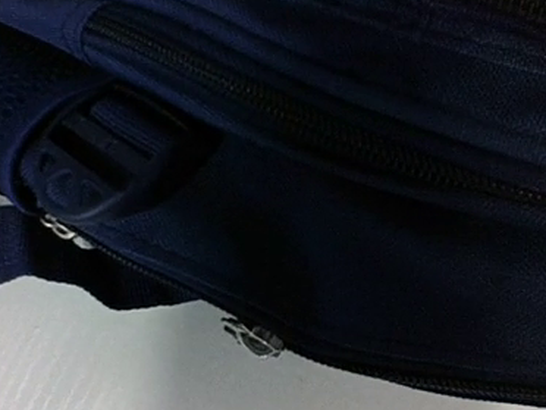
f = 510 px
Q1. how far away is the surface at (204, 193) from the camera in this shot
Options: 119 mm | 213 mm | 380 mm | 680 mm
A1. 119 mm

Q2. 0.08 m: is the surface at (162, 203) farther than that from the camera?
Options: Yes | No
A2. Yes

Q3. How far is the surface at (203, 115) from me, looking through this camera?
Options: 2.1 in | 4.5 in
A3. 4.5 in

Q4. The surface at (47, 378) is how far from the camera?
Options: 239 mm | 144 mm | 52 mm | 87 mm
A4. 144 mm

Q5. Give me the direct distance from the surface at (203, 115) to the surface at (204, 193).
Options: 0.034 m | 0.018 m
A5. 0.018 m

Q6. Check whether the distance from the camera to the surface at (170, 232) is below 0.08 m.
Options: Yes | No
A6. No

